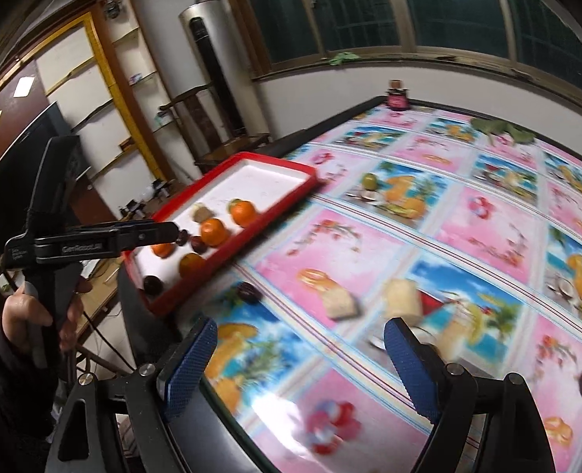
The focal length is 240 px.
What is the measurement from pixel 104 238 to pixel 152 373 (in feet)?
0.373

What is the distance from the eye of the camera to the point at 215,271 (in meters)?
0.295

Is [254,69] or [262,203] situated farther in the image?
[254,69]

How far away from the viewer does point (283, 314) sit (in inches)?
8.88

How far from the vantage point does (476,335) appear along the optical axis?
148 millimetres

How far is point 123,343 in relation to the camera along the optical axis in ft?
4.009

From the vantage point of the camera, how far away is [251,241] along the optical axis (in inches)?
12.58

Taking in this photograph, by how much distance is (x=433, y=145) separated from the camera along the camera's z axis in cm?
38.4

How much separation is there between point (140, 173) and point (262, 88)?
4.309ft

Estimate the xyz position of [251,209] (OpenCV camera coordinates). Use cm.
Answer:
(-5.3, -3.6, 31.9)

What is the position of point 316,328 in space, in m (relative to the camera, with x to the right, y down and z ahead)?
(0.023, 0.082, 0.205)

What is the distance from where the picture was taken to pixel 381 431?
12.2 centimetres

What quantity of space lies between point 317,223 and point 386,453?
0.265m

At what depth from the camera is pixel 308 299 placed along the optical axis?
9.04 inches

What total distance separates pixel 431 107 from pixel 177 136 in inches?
77.83

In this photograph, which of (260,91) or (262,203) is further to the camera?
(260,91)

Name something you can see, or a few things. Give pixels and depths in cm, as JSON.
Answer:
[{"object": "tablecloth", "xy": [470, 228], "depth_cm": 22.8}]

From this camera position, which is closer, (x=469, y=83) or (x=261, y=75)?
(x=469, y=83)
